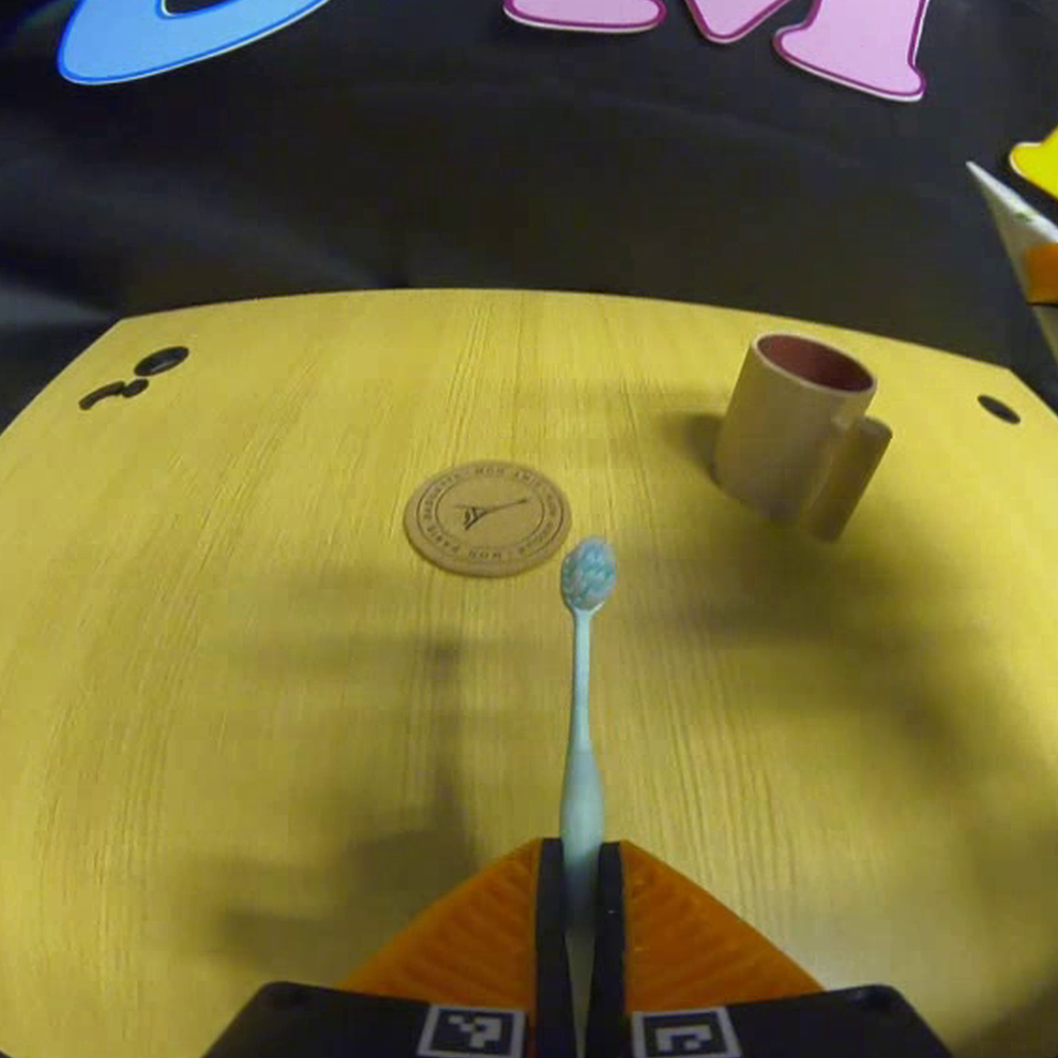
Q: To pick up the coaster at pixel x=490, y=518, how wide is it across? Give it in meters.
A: 0.084
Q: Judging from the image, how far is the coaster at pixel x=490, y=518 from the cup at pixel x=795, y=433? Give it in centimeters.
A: 16.5
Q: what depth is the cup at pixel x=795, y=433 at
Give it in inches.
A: 11.4
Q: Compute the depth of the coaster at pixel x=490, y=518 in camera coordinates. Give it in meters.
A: 0.299
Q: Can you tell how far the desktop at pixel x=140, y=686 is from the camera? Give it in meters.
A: 0.205
